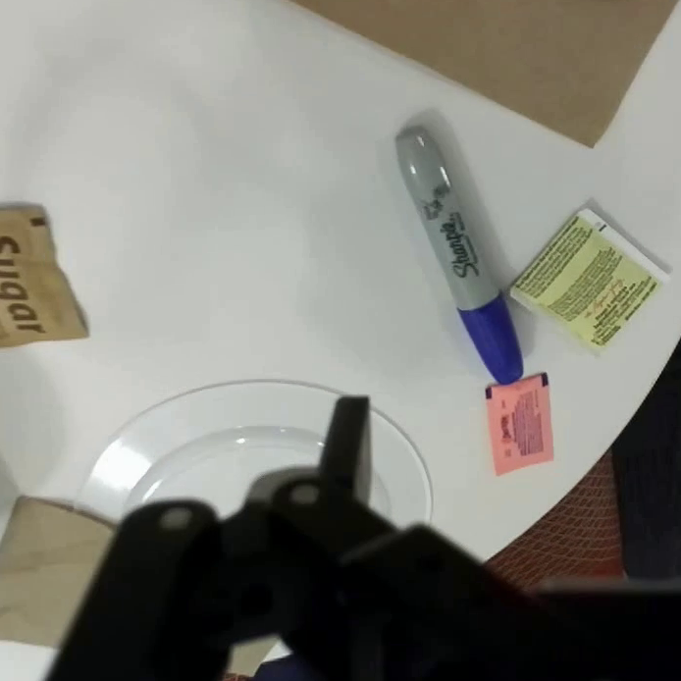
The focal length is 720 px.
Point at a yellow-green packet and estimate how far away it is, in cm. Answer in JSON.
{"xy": [590, 281], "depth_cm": 37.0}
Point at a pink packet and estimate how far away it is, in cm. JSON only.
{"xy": [522, 427], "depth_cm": 40.9}
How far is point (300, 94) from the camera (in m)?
0.289
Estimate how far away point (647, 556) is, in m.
1.707
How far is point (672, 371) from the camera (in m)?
1.409
